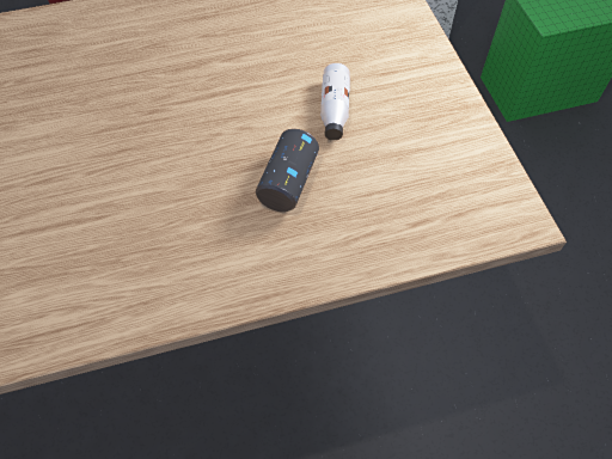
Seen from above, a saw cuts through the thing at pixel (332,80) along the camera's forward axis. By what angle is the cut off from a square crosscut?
87°.

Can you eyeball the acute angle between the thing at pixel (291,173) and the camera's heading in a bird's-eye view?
20°.

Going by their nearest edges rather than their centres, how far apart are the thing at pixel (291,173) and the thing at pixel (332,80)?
0.033 meters.

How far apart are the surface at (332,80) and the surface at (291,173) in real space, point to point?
0.220 meters.

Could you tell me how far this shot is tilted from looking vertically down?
31°.

